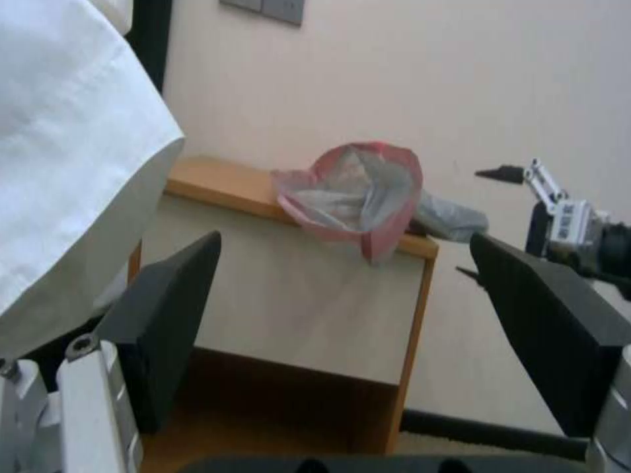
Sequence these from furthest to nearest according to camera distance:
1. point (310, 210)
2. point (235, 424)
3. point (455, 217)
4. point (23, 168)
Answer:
point (235, 424) > point (455, 217) > point (310, 210) > point (23, 168)

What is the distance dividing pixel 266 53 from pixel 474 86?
18.26 inches

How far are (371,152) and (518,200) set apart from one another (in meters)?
0.51

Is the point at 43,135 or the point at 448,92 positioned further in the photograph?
the point at 448,92

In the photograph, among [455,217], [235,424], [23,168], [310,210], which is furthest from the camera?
[235,424]

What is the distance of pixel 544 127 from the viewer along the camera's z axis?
750mm

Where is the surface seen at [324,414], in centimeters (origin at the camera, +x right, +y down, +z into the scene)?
(1.9, 28.8, 69.7)

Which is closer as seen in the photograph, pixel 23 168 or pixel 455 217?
pixel 23 168

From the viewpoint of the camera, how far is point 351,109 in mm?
712

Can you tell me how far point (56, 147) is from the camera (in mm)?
133

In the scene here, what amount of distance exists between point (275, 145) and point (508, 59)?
1.781 feet

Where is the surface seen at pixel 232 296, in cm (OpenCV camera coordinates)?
(-10.5, 5.8, 41.1)

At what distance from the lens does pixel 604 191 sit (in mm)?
786

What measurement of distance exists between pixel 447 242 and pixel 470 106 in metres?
0.24

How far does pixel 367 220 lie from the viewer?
14.48 inches

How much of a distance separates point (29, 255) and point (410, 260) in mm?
378

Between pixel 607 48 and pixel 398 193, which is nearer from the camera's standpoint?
pixel 398 193

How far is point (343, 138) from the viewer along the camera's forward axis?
72.0 cm

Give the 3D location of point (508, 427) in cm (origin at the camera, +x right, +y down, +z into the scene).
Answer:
(51.9, 38.5, 86.2)

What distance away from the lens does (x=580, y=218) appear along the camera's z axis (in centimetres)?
24.7

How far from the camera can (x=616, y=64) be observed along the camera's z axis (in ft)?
2.43

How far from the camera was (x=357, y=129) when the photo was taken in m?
0.72

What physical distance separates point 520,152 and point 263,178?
60.5cm
